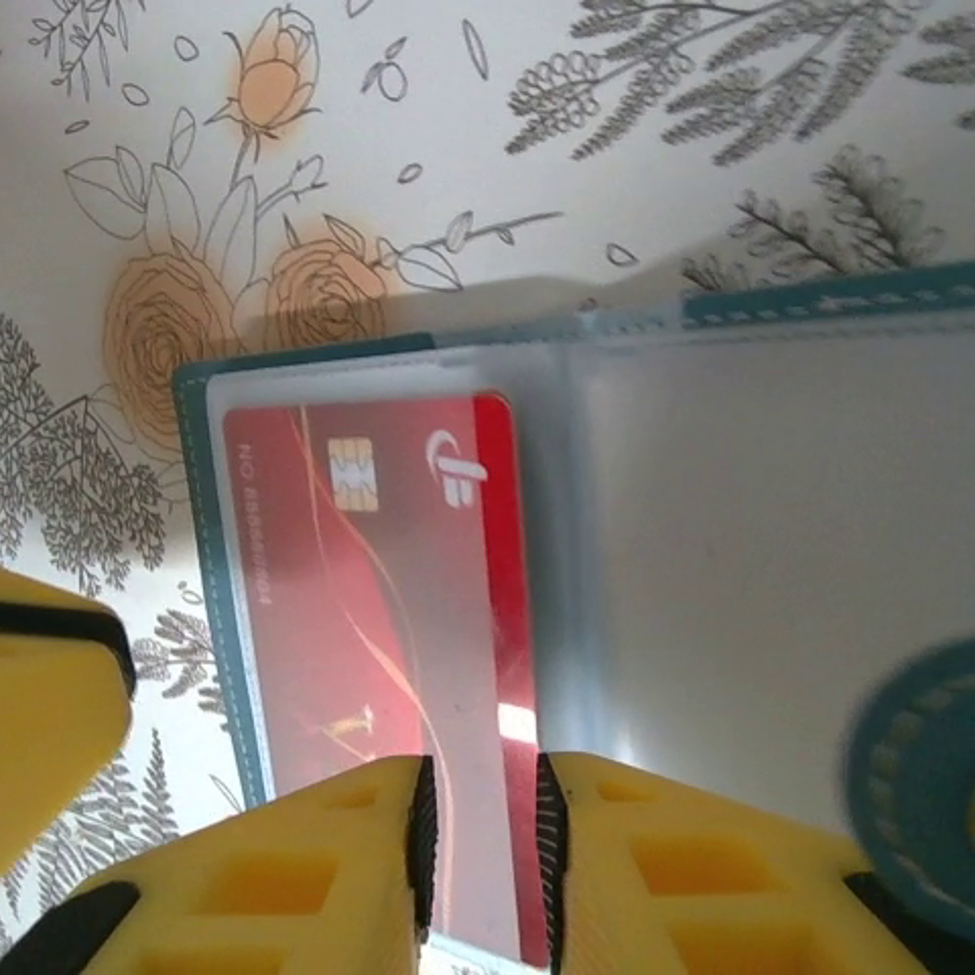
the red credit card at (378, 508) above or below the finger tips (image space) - above
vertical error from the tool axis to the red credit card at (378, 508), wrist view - up: 2.0 cm
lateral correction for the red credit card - left: 1.5 cm
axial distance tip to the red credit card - 3.5 cm
